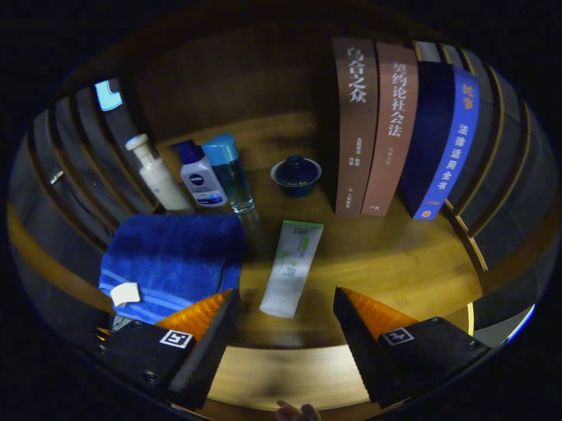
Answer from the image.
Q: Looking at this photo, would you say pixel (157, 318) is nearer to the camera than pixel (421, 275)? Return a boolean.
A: True
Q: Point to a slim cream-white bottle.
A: (157, 175)
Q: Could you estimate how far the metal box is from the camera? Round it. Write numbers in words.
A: Not in frame.
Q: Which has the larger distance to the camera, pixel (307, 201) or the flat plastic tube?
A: Pixel (307, 201).
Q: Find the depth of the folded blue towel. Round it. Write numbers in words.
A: Seven inches.
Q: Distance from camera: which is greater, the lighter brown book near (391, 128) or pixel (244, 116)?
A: Pixel (244, 116).
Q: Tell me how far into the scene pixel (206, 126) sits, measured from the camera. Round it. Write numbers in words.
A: Twelve inches.
